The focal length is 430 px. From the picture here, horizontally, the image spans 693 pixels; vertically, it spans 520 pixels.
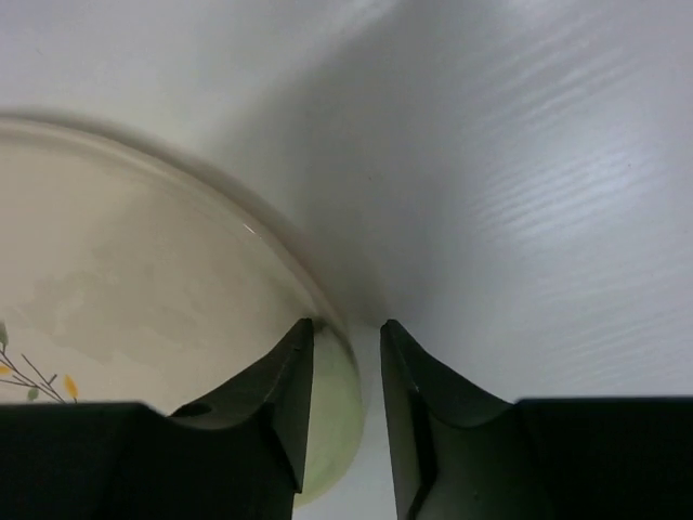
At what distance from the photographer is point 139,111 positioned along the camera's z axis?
0.411 ft

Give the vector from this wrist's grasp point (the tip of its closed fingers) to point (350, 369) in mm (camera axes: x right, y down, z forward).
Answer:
(1, 17, 9)

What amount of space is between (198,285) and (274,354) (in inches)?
2.29

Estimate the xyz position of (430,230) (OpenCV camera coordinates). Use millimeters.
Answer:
(24, -11, 132)

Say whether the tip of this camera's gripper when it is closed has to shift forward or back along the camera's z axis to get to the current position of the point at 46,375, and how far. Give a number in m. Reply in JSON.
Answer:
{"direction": "forward", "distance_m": 0.045}

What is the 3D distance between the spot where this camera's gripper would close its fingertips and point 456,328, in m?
0.039

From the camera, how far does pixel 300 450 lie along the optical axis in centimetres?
10.7

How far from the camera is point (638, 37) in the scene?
9.8cm

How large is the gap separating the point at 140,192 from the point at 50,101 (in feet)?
0.120

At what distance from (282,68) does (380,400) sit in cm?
12.8

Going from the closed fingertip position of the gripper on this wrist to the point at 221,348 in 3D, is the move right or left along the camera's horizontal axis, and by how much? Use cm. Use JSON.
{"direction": "left", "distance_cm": 4.9}

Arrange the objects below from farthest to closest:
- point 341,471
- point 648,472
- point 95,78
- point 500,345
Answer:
1. point 341,471
2. point 500,345
3. point 95,78
4. point 648,472

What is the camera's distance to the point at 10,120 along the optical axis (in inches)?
5.10

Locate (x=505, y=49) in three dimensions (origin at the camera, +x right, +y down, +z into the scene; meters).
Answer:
(0.037, -0.053, 0.104)

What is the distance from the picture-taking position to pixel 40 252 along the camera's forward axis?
6.10 inches

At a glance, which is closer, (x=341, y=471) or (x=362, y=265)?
(x=362, y=265)

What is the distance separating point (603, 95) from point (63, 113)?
0.503ft

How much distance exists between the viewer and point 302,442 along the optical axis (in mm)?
113

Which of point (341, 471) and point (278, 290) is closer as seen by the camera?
point (278, 290)

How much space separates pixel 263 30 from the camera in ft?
0.359

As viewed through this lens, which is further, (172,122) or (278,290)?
(278,290)

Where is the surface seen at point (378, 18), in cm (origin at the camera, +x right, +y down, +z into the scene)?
(0.6, -6.1, 10.4)

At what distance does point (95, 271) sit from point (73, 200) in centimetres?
2.8

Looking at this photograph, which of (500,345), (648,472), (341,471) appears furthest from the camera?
(341,471)

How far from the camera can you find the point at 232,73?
116 millimetres

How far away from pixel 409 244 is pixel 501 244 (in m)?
0.028

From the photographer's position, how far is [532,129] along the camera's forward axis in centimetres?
11.3
